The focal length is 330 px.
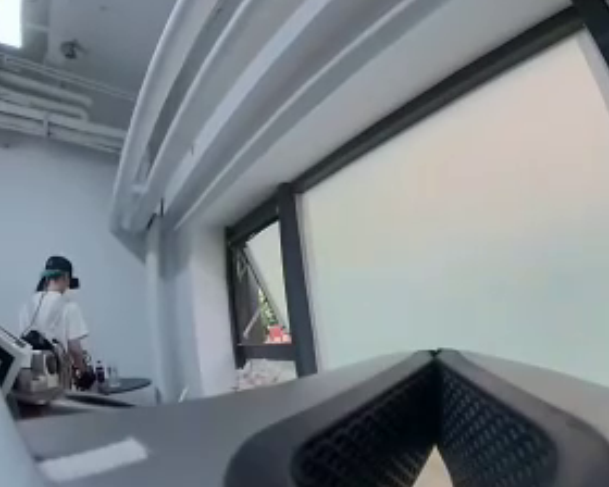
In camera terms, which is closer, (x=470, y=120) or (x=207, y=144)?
(x=470, y=120)

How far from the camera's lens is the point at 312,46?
1.163 metres

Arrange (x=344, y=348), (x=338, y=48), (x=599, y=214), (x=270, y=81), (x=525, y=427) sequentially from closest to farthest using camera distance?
(x=525, y=427), (x=599, y=214), (x=338, y=48), (x=270, y=81), (x=344, y=348)

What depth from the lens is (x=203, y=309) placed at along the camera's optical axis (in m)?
2.469

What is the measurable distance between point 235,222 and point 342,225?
1.199 meters

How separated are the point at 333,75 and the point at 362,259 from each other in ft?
2.513

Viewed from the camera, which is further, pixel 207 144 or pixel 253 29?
pixel 207 144

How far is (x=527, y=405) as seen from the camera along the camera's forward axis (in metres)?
0.059

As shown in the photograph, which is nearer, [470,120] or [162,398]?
[470,120]

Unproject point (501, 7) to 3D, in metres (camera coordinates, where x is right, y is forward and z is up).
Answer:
(0.494, 0.655, 0.663)

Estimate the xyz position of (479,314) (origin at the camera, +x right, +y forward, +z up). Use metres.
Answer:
(0.533, 0.945, -0.243)

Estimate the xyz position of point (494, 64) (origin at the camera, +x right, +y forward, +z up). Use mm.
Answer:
(569, 828, 579)

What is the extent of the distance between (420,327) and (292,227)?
94.1cm

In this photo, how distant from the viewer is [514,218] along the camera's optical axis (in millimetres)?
841

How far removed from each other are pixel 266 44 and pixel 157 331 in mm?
2470

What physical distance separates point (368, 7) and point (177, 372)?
292.8 cm

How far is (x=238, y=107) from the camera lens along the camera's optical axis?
1.557 m

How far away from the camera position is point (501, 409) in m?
0.064

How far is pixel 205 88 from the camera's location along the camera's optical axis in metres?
1.365

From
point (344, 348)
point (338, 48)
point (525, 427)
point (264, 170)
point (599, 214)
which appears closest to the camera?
point (525, 427)

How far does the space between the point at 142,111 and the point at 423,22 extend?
4.261 feet

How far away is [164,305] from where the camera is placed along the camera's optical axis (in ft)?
9.673

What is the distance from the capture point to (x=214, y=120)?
166.7cm
